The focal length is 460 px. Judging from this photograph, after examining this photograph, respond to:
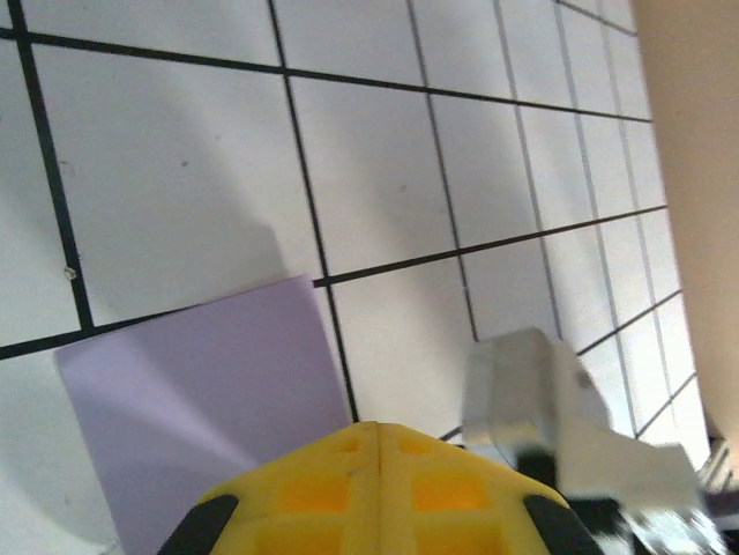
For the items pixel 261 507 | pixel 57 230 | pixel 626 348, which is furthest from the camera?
pixel 626 348

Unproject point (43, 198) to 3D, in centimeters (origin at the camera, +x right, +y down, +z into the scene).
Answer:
(-10.6, -2.7, 14.8)

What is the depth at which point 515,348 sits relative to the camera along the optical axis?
140mm

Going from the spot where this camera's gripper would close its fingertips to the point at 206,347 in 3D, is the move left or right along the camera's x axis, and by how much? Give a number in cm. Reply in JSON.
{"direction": "left", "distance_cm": 6.4}

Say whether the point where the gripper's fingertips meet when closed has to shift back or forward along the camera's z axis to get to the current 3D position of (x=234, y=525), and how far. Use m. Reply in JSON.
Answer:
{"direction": "back", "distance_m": 0.036}

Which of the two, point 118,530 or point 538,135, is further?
point 538,135

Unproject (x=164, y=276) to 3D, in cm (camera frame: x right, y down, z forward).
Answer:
(-7.5, -0.1, 16.9)

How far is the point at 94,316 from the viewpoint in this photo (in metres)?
0.154

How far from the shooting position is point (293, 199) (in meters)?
0.209

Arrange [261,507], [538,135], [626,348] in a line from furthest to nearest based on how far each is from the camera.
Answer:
[626,348]
[538,135]
[261,507]

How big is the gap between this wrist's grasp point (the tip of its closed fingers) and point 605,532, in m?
0.072

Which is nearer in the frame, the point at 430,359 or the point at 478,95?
the point at 430,359

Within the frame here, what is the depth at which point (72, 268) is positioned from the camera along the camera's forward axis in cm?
15.1

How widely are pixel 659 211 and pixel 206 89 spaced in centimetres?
52.2

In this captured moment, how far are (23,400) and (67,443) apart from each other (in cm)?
1.9

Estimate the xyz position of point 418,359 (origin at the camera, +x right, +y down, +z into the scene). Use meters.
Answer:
(0.028, 0.043, 0.249)

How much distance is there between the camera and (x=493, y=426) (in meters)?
0.122

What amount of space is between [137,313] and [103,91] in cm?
8.0

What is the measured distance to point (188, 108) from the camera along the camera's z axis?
18.1cm

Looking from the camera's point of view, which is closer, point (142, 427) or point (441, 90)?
point (142, 427)

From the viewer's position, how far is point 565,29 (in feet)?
1.343

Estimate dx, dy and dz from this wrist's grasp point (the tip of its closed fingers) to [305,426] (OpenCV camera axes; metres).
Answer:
(-0.029, 0.030, 0.107)

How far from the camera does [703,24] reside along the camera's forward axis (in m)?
0.534

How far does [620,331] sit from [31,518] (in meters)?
0.438

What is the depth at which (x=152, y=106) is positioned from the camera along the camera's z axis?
17.3 centimetres

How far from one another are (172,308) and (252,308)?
0.032 meters

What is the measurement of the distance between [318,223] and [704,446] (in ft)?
1.888
